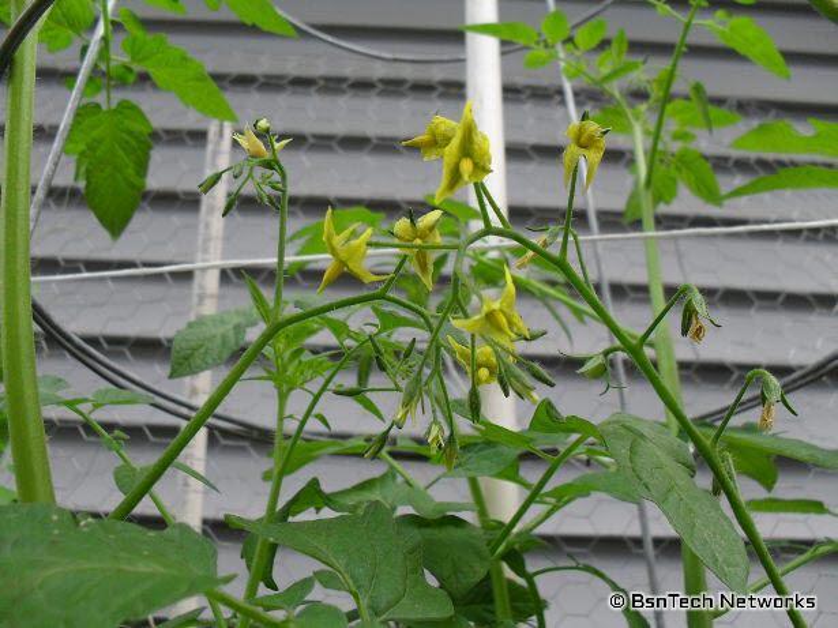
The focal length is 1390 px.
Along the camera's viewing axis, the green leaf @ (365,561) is 36.4 cm out.
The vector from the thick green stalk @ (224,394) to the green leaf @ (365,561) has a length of 6.0 cm.
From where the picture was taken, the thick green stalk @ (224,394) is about 37.8 cm away.
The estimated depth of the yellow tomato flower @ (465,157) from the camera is 36.6 cm.
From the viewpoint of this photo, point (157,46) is 53.7 cm away.
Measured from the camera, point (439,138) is 38.3 cm away.
